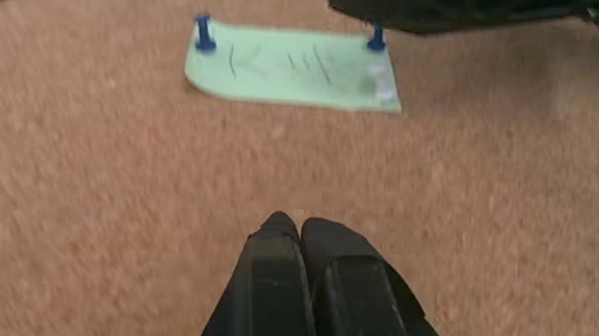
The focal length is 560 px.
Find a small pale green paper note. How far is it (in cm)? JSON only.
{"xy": [256, 63], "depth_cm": 19.6}
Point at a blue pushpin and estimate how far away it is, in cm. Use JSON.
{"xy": [205, 45], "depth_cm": 20.1}
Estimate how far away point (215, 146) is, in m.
0.162
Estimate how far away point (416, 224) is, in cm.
14.4
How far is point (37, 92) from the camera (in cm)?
17.8
